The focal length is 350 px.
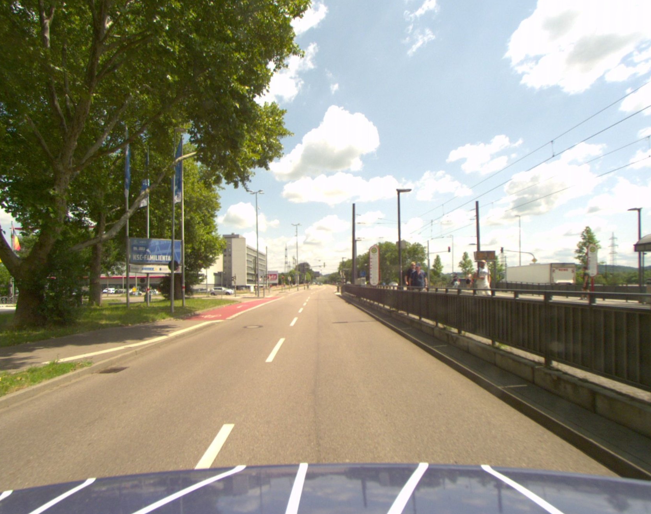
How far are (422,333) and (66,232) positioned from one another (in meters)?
11.0

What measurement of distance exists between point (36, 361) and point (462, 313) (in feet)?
30.3

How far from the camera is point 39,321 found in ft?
36.1

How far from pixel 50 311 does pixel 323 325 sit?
29.8 ft

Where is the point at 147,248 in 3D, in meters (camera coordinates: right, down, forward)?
(-10.90, -0.50, 21.03)

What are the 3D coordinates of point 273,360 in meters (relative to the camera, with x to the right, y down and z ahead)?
(-1.17, 2.27, 7.55)

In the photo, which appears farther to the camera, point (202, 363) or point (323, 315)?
point (323, 315)

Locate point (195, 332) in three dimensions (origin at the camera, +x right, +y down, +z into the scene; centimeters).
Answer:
(-462, 264, 1202)

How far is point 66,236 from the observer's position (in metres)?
11.6

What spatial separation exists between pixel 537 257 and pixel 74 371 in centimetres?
5924

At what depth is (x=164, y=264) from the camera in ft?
70.8

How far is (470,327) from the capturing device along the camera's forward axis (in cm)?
682

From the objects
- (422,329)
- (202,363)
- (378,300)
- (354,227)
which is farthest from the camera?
(354,227)

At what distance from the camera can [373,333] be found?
36.8 feet

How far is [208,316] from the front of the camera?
18.6m

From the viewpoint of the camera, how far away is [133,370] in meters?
6.88

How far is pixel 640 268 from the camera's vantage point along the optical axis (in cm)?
1800

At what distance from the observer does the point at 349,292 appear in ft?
111

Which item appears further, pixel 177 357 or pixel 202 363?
pixel 177 357

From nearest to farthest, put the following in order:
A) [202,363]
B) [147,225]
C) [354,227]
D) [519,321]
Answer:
[519,321]
[202,363]
[147,225]
[354,227]

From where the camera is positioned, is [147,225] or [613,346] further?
[147,225]

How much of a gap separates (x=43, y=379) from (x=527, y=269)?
49.6 meters

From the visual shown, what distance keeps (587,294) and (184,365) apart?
19.9 meters
